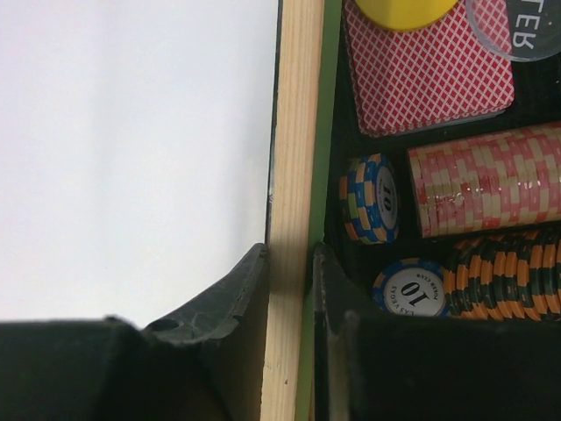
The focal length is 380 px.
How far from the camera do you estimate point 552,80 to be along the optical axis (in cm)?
14.7

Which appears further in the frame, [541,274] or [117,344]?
[541,274]

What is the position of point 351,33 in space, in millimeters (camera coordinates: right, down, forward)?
(32, -78, 162)

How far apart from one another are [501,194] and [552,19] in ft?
0.242

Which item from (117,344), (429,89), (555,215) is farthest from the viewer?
(429,89)

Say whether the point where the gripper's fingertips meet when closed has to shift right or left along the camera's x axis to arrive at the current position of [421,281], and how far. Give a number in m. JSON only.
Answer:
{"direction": "right", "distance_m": 0.063}

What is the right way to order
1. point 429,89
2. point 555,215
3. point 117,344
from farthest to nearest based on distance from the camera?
point 429,89
point 555,215
point 117,344

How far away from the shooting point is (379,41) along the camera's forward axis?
6.31 inches

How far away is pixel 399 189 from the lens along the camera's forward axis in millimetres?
169

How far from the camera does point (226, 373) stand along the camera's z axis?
62mm

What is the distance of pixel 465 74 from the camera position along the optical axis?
15.3 centimetres

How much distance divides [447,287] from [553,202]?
0.170 ft

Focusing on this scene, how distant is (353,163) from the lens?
15.9 centimetres

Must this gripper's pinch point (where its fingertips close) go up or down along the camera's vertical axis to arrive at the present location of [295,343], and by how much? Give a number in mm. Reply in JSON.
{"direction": "down", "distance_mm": 33}

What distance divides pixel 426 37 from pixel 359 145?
2.07 inches

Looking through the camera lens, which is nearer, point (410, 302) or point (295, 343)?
point (295, 343)

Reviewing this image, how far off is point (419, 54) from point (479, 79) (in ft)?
0.089

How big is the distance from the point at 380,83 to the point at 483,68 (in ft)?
0.138

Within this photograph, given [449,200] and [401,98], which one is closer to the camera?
[449,200]

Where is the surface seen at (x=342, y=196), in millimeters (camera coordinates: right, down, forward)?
(26, -6, 153)

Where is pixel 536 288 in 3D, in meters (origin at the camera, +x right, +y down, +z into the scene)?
(0.101, 0.031, 0.142)

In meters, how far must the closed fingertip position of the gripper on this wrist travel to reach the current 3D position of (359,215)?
0.034

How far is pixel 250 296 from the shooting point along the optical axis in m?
0.093

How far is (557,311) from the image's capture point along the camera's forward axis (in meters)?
0.143

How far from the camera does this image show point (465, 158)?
0.456 feet

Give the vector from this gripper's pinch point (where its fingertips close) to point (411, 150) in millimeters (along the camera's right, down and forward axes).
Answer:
(51, -42, 2)
